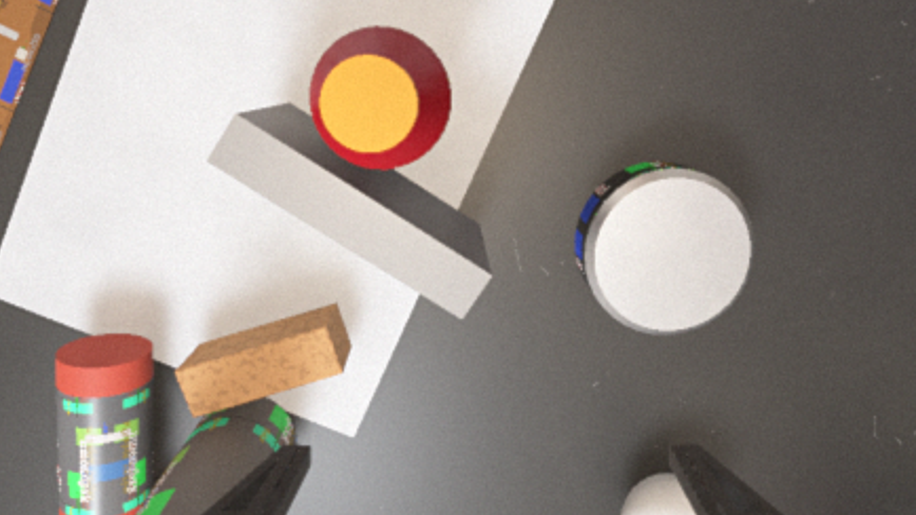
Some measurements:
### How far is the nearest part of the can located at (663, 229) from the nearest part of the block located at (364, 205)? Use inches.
2.0 inches

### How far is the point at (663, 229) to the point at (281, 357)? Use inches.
7.7 inches

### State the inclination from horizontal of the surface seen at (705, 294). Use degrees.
0 degrees

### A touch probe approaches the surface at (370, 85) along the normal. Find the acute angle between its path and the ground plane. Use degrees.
90 degrees

